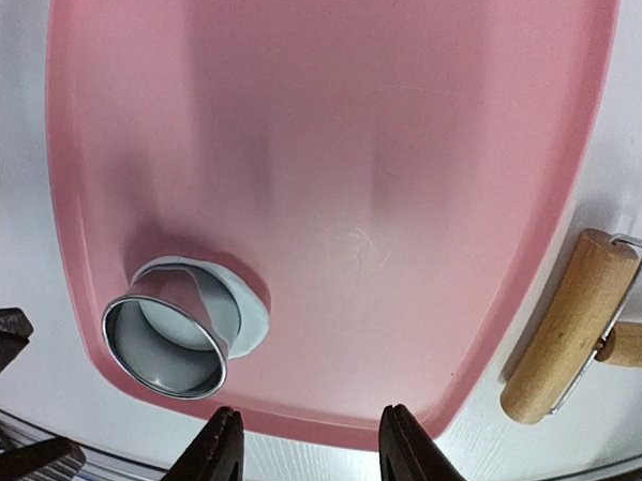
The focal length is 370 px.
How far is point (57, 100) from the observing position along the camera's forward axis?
133 mm

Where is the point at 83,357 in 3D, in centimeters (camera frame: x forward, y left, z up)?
(21.1, 16.4, -8.2)

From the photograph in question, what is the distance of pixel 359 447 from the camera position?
0.687ft

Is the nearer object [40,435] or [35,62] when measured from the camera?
[35,62]

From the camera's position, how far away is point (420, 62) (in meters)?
0.12

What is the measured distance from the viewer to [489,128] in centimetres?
12.7

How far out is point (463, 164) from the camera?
0.442 feet

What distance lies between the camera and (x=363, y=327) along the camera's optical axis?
0.17 meters

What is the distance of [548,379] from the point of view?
0.15m

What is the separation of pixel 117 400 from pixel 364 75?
0.872 feet

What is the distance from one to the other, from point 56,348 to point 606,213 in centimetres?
34.6

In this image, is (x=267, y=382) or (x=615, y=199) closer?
(x=615, y=199)

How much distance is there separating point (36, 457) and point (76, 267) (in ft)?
0.40

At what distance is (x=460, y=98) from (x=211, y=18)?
9.7cm

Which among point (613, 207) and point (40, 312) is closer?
point (613, 207)

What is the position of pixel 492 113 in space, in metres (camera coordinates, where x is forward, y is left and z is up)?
(0.125, -0.065, 0.048)

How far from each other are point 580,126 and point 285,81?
12.1cm

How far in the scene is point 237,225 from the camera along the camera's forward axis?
154 millimetres

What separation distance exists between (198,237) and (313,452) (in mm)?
174

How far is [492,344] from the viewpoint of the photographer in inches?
6.74

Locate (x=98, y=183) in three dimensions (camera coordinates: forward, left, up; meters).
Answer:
(0.150, 0.104, 0.026)

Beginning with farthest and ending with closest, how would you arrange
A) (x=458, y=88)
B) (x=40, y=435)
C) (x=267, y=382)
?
(x=40, y=435), (x=267, y=382), (x=458, y=88)

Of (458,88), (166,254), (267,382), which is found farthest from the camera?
(267,382)
